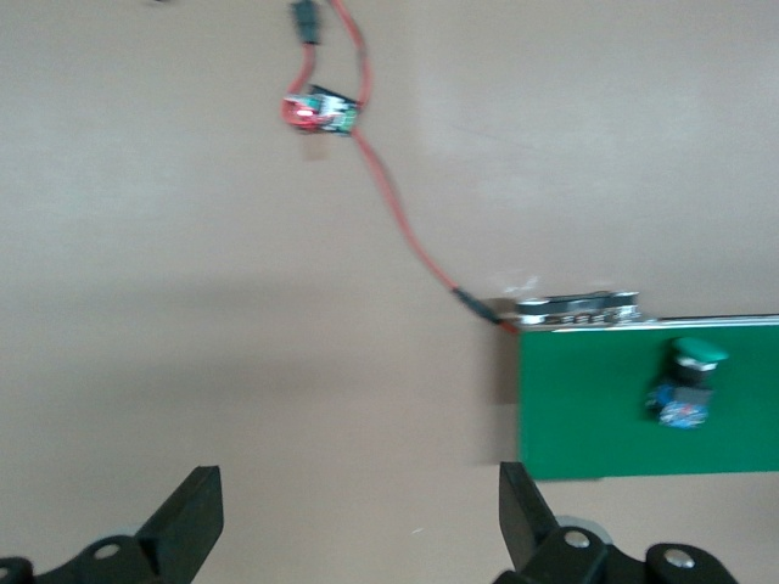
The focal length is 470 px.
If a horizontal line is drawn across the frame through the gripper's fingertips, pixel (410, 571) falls below it.
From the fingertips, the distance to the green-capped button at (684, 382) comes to 0.39m.
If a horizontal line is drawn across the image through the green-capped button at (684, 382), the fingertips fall below it.
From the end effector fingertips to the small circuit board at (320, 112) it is 0.37m.
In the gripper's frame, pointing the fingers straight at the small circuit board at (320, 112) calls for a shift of 0.06m left and 0.21m up.
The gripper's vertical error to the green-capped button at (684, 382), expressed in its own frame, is 0.04m down.
